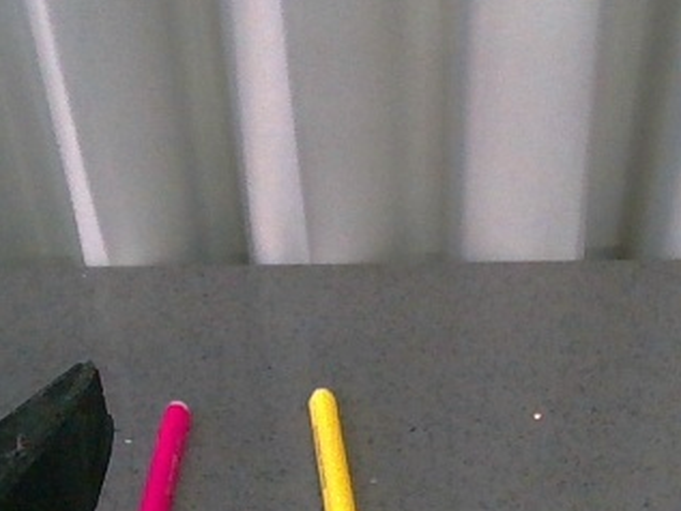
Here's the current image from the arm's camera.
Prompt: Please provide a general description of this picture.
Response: The picture shows two brightly coloured pens or markers lying on a speckled grey surface in front of a pale, vertically folded backdrop, with a dark object at the lower left edge.

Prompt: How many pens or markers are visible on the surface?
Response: Two pens or markers.

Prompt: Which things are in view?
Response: A pink pen or marker, a yellow pen or marker, a speckled grey surface, a pale curtain-like backdrop and a dark object at the left edge are in view.

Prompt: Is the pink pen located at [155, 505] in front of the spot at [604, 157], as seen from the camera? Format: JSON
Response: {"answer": true}

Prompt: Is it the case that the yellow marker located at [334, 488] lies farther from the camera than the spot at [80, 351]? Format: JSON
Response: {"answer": false}

